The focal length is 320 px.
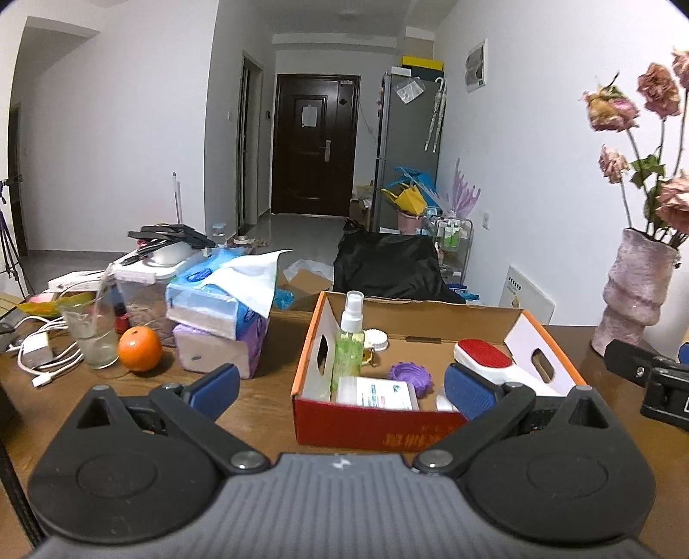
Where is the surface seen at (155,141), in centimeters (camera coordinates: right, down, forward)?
(-159.0, -123.5, 219.1)

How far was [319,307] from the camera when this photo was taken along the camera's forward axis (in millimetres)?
427

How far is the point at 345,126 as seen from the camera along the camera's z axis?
13.687 ft

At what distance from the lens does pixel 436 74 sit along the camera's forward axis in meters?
2.46

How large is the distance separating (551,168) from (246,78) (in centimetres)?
344.8

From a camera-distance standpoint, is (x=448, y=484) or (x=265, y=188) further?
(x=265, y=188)

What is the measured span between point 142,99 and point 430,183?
2.58 m

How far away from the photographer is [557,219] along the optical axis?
3.421ft

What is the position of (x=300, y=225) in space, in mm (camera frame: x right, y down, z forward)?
(-550, -782, 4069)

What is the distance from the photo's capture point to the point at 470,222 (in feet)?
6.18

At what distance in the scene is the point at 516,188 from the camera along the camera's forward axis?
1.38m

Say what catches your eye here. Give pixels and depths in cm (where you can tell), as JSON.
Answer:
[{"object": "purple pack", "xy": [215, 351], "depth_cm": 36.9}, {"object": "plastic container", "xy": [142, 293], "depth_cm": 39.0}, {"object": "white packet", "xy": [375, 394], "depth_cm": 32.2}, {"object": "green spray bottle", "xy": [349, 340], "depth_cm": 34.6}, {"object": "red-and-white lint brush", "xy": [485, 357], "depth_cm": 37.9}, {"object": "glass", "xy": [91, 331]}]

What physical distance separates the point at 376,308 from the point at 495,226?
4.678 ft

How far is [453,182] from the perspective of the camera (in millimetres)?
2306

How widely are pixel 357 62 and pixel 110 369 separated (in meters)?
4.74

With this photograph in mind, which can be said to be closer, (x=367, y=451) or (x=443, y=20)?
(x=367, y=451)

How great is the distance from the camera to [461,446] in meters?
0.06

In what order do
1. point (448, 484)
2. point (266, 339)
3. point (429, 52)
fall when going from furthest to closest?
point (429, 52), point (266, 339), point (448, 484)
